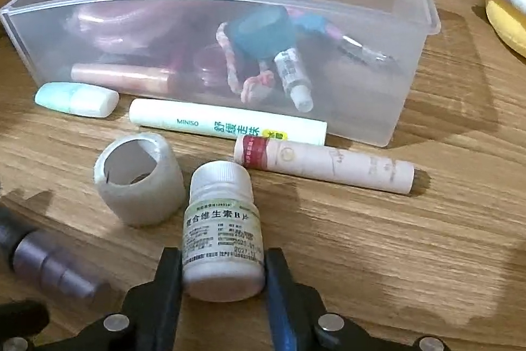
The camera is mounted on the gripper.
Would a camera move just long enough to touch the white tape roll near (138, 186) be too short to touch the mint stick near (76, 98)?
yes
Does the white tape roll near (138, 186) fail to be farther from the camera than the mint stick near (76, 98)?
yes
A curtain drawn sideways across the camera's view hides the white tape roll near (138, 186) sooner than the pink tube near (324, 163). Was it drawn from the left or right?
left
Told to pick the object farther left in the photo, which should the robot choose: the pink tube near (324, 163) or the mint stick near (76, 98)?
the mint stick
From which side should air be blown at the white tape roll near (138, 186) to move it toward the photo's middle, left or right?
left
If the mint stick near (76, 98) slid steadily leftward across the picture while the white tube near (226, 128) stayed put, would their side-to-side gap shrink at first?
no
